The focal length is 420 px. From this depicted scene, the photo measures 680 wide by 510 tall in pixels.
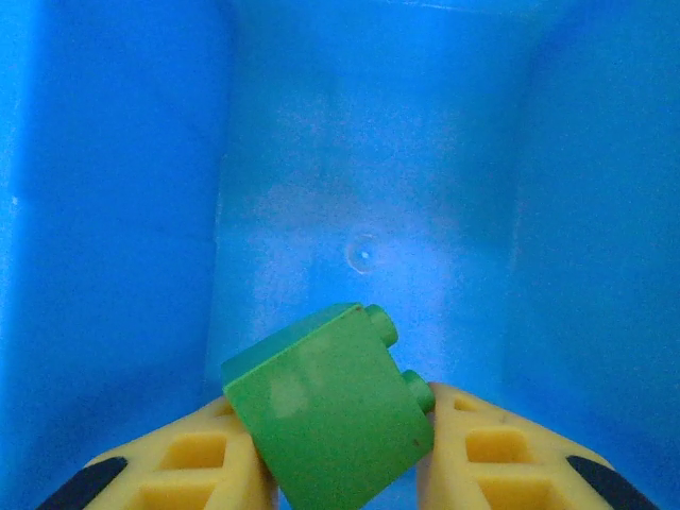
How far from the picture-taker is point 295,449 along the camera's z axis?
7.1 cm

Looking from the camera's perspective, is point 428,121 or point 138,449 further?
point 428,121

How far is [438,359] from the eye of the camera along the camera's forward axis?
175 mm

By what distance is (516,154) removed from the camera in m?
0.178

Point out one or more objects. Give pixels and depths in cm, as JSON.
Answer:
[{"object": "green lego", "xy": [330, 408], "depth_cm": 7.3}]

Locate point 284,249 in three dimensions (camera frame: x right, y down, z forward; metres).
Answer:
(-0.024, -0.003, 0.174)

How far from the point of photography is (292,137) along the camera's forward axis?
0.176 meters

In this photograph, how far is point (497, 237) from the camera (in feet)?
0.580

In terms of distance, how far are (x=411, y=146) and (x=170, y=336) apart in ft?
0.395

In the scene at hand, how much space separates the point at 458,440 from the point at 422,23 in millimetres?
171

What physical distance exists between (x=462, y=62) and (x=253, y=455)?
0.569 ft

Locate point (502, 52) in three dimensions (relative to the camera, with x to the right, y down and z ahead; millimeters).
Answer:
(69, -87, 176)

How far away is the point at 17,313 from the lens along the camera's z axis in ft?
0.246

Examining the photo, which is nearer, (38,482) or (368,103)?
(38,482)

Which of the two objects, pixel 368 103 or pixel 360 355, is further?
pixel 368 103

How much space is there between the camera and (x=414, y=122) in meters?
0.177

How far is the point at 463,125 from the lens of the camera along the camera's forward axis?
177 millimetres

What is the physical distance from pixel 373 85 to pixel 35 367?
0.154m
